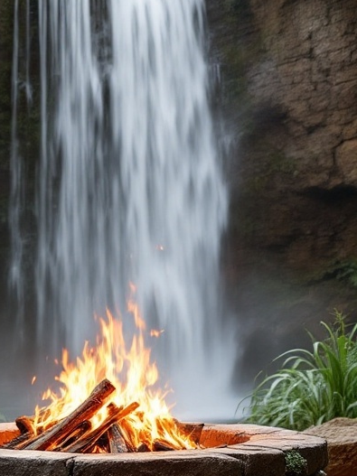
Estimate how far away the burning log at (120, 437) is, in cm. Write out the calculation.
Edge pixels: (111, 425), (126, 453)
Real size ≈ 16.9 cm
Apparent size = √((126 − 111)² + (453 − 425)²) = 32 px
Focal length ≈ 760 px
Depth = focal length × real size ÷ apparent size = 760 × 16.9 ÷ 32 = 401.4 cm
